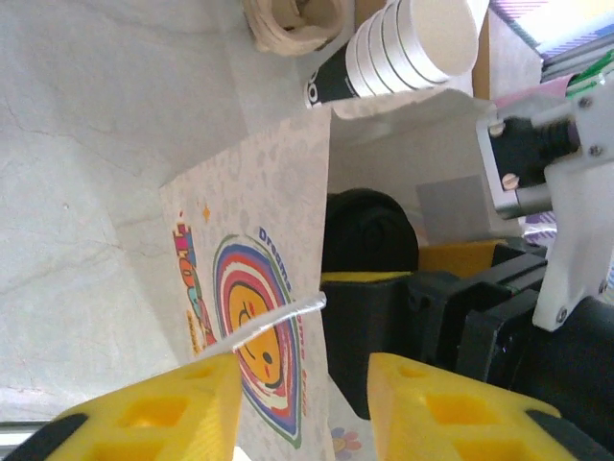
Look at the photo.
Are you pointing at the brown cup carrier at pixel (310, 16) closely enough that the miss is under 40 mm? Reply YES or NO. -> NO
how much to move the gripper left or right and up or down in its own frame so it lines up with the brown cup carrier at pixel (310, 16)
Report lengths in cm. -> 1.0 cm right / 10.4 cm up.
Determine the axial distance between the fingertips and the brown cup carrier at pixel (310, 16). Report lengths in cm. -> 40.5 cm forward.
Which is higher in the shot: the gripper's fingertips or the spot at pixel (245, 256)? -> The spot at pixel (245, 256).
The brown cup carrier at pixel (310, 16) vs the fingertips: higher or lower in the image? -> Higher.
